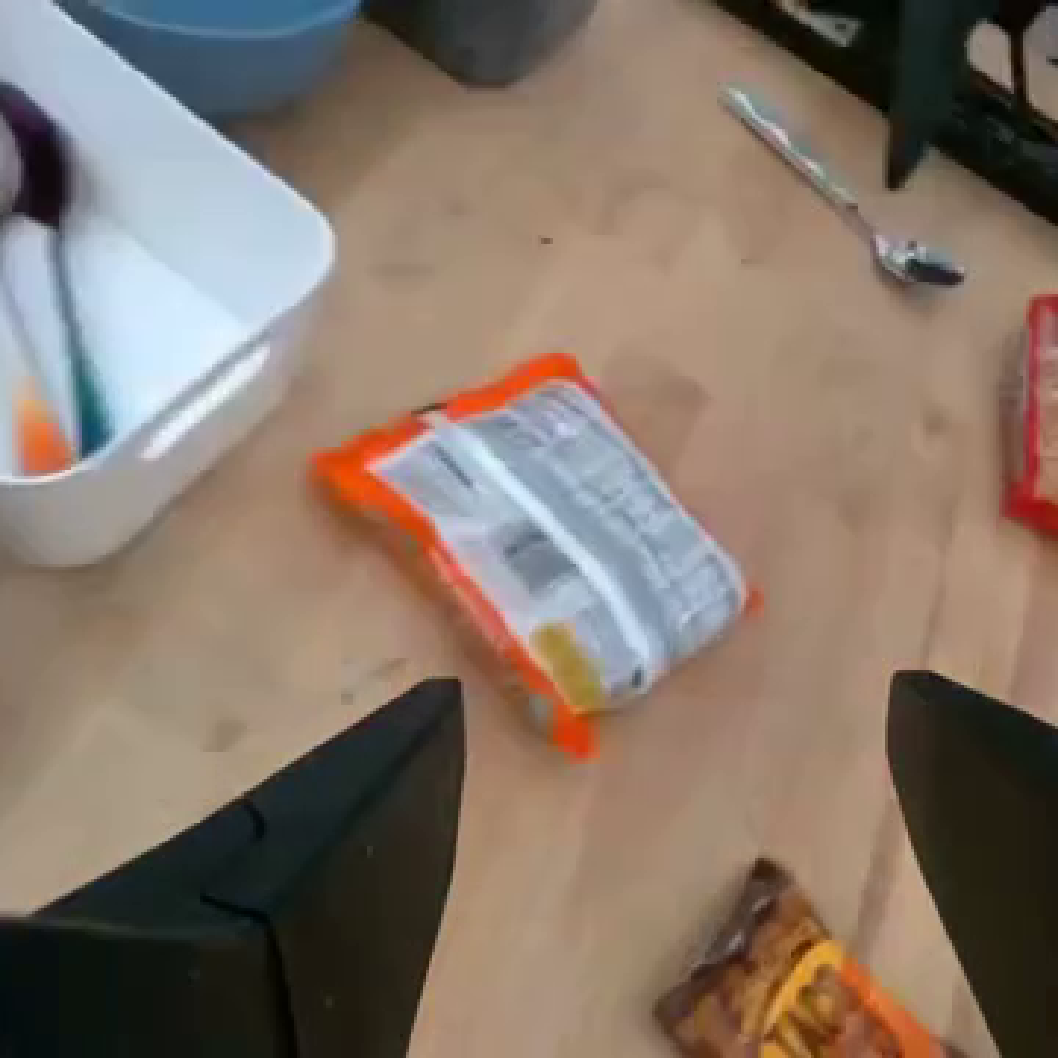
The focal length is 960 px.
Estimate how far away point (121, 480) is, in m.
0.286
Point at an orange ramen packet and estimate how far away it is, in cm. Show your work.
Position in the image: (506, 480)
Edges: (434, 406), (669, 668)
Span in the image = sqrt((669 - 434)**2 + (668 - 406)**2) = 352 px
Real span ~ 13.8 cm
Depth = focal length * real span / span in the image = 960 * 13.8 / 352 = 37.6 cm
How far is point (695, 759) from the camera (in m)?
0.368
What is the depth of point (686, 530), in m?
0.367
